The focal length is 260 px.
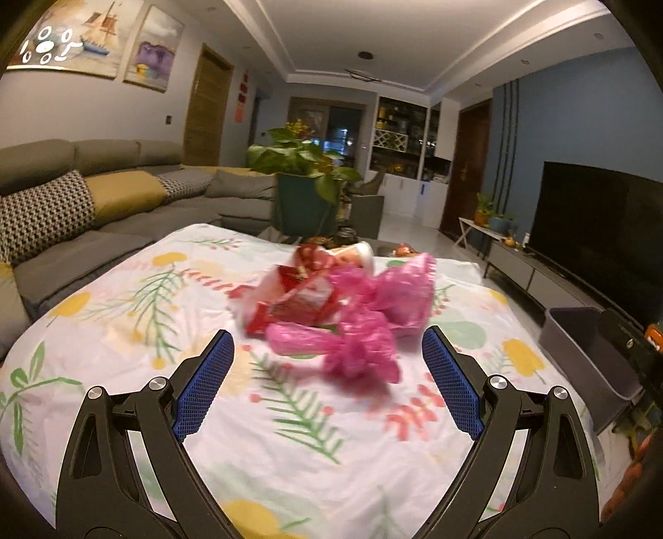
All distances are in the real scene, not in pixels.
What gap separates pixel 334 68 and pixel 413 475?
490.8cm

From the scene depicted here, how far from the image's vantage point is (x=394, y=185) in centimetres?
462.3

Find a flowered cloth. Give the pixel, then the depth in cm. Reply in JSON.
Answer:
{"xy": [165, 315], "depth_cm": 23.3}

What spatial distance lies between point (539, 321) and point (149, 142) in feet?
11.068

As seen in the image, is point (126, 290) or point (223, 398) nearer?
point (223, 398)

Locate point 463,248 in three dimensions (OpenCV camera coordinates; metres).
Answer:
(1.811, -0.246, 3.067)

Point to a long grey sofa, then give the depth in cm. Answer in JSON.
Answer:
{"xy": [124, 195], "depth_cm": 105.3}

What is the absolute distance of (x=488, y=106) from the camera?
257.4cm

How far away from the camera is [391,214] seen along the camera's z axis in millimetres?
4590

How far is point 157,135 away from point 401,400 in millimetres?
2610

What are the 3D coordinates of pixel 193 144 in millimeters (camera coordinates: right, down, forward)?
(-1591, -1443, 2402)

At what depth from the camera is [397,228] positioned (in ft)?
12.053

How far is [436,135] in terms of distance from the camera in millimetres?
3784

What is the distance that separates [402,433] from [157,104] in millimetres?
2656

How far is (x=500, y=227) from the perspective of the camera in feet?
7.166

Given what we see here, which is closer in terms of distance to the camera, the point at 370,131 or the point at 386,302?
the point at 386,302

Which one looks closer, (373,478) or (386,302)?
(373,478)

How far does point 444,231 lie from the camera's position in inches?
155.65

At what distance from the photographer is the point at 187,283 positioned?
11.68 inches

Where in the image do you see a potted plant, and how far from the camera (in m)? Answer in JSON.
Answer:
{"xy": [302, 187], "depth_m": 0.570}
